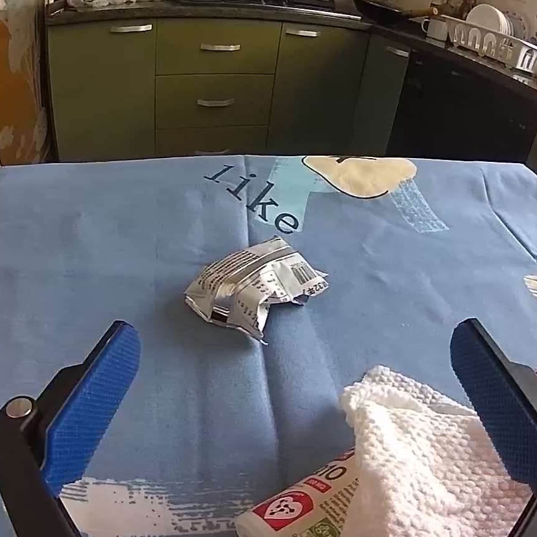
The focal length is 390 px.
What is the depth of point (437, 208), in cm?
35.5
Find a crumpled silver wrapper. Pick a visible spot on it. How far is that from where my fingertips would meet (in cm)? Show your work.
Where the fingertips would meet: at (289, 321), depth ≈ 13.1 cm
Crumpled silver wrapper: at (253, 287), depth ≈ 20.5 cm
Forward = object depth - fingertip depth = 20.5 - 13.1 = 7.4 cm
Right of the fingertips ≈ -1.9 cm
Down from the fingertips ≈ 0.1 cm
Total distance = √(forward² + right² + down²) = √(7.4² + (-1.9)² + 0.1²) = 7.6 cm
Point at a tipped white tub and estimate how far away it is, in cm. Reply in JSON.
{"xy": [294, 527], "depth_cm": 9.4}
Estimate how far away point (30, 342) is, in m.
0.176
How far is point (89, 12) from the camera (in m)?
1.037
